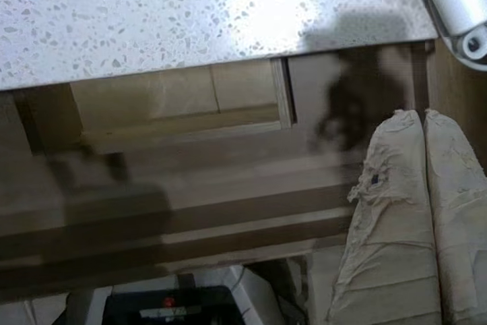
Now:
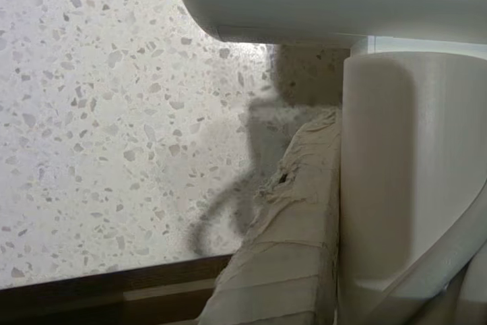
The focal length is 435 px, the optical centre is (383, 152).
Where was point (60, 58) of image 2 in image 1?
out of view
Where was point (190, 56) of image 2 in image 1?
out of view
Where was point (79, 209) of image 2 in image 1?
[158, 19]
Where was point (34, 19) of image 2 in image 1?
out of view
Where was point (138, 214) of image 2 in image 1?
[199, 26]
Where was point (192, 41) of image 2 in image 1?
out of view
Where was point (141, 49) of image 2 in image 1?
out of view
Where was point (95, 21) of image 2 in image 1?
out of view
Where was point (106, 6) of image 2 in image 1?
out of view
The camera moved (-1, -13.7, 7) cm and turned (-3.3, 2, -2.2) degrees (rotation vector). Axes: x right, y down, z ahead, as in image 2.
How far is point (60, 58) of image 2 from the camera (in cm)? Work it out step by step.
Same point in image 1: out of view, so can't triangulate
Estimated depth ≈ 18.5 cm
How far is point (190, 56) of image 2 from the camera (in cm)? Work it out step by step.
Same point in image 1: out of view, so can't triangulate
Estimated depth ≈ 19.7 cm
